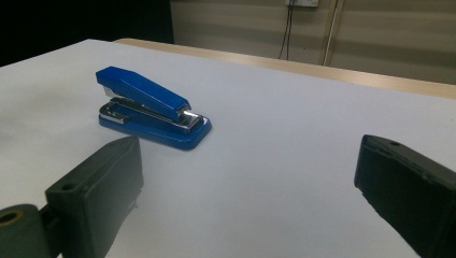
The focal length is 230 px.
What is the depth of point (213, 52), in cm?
52.7
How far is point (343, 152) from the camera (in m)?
0.221
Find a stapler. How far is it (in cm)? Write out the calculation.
Pixel: (146, 112)
Edge pixels: (141, 137), (158, 85)
Apparent size = √((158 − 141)² + (137 − 85)²) = 55 px
True size ≈ 5.8 cm
Depth = focal length × true size ÷ apparent size = 230 × 5.8 ÷ 55 = 24.3 cm
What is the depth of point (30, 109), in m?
0.311
